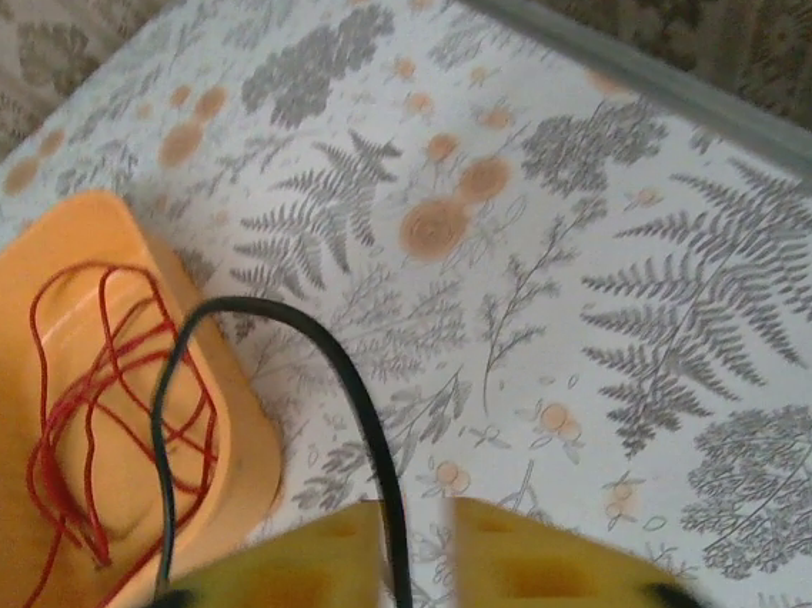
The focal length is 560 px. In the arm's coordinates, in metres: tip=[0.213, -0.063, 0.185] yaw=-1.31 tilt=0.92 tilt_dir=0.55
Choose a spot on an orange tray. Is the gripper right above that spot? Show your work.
Orange tray: at (243, 444)
Spot straight below the gripper: (555, 552)
Error right in the image ≈ -0.125 m
Error up in the image ≈ 0.047 m
Image right, in the arm's axes = (cos(yaw), sin(yaw)) = (cos(-1.31), sin(-1.31)) = (0.258, -0.966)
Image up, in the arm's axes = (-sin(yaw), cos(yaw)) = (0.966, 0.258)
Move = error right × image right + error up × image up = -0.125 × (0.258, -0.966) + 0.047 × (0.966, 0.258) = (0.013, 0.133) m
New position = tip + move = (0.213, -0.063) + (0.013, 0.133) = (0.226, 0.070) m
Distance to move = √(0.013² + 0.133²) = 0.134 m
Lined up (within 0.02 m)? 0.134 ≥ 0.02, so no
